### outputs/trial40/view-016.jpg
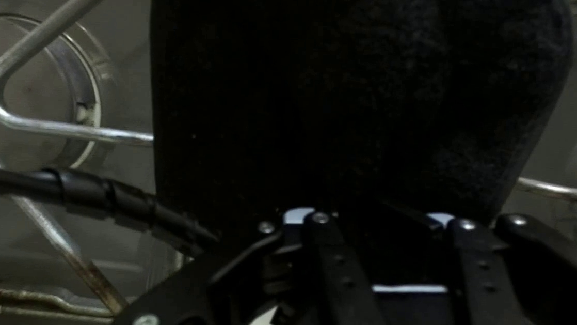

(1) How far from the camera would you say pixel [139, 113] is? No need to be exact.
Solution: 22 cm
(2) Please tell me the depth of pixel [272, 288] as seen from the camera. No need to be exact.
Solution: 12 cm
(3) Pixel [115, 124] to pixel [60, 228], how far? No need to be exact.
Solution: 7 cm
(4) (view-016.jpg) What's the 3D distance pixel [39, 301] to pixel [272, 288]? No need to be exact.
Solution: 18 cm
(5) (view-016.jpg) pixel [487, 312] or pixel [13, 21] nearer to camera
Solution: pixel [487, 312]
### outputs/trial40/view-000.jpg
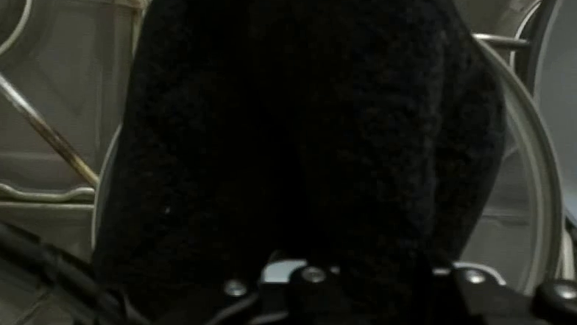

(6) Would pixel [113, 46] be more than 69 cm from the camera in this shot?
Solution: nope
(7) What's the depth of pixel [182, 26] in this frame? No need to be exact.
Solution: 14 cm
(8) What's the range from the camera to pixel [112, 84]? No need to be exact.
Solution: 31 cm
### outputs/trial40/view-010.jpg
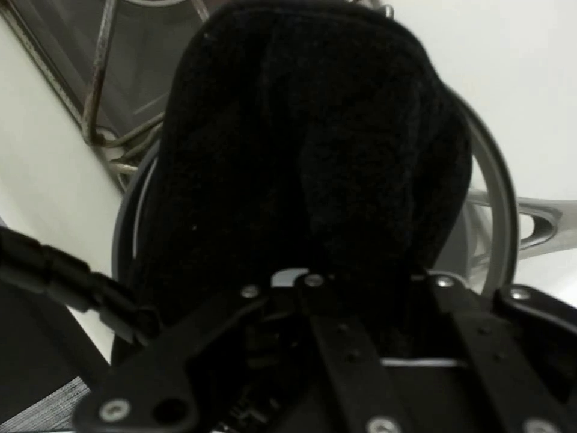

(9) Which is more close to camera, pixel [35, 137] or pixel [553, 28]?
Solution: pixel [35, 137]
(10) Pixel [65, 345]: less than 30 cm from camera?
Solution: nope
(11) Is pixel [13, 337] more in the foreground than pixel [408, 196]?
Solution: nope
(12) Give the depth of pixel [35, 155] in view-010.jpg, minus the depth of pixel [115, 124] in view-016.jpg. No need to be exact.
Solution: 6 cm
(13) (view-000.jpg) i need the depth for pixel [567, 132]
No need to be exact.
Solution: 35 cm
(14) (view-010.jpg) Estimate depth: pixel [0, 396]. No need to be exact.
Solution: 45 cm
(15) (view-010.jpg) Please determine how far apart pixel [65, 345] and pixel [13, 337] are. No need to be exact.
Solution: 5 cm
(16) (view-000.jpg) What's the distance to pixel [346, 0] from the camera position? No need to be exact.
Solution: 13 cm
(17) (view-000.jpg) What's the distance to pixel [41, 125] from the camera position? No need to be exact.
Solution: 26 cm
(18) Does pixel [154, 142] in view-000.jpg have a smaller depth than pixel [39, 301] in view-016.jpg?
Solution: yep
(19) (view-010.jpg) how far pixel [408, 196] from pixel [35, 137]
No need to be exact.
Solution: 25 cm
